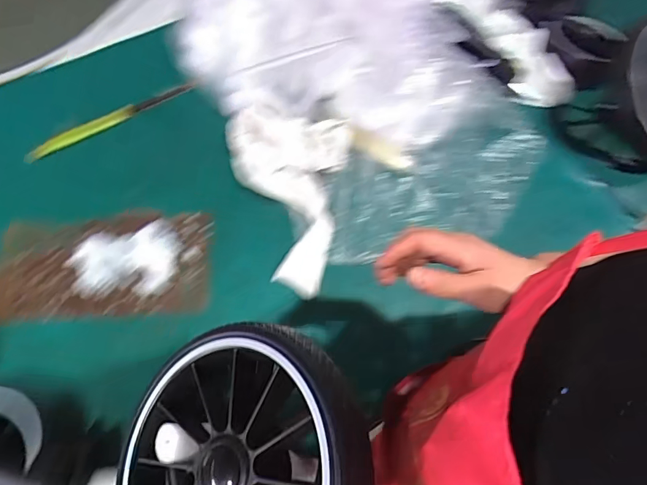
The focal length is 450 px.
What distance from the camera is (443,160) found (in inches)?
27.92

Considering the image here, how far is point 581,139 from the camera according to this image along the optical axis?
0.757 metres

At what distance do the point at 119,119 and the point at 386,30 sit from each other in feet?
1.438

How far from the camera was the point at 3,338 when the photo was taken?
0.565 metres

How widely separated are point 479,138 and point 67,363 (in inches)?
26.27

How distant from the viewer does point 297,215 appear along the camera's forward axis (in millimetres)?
663

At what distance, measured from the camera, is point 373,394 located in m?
0.552

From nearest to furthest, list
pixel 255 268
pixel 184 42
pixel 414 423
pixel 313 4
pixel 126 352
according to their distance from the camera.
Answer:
pixel 414 423 < pixel 126 352 < pixel 255 268 < pixel 313 4 < pixel 184 42

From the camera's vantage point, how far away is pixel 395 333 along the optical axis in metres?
0.598

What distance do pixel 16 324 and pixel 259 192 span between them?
0.365 metres

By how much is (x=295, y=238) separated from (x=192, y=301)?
16.7 cm

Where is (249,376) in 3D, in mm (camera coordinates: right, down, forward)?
(-74, 135, 451)

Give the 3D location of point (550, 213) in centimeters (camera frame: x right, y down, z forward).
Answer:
(34.2, -4.3, 69.2)

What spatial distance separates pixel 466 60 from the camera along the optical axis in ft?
2.234

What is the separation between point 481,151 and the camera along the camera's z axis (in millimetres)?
721

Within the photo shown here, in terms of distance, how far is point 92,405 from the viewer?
54.0 centimetres

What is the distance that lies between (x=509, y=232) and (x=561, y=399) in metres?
0.472

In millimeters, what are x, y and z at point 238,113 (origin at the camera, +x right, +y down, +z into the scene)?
(-133, -202, 705)

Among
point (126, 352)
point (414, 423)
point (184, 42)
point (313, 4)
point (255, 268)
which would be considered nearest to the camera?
point (414, 423)

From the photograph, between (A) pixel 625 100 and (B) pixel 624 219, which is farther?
(A) pixel 625 100

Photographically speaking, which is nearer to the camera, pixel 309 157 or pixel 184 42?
pixel 309 157

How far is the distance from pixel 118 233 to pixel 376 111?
412 mm

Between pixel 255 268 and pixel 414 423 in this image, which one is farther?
pixel 255 268
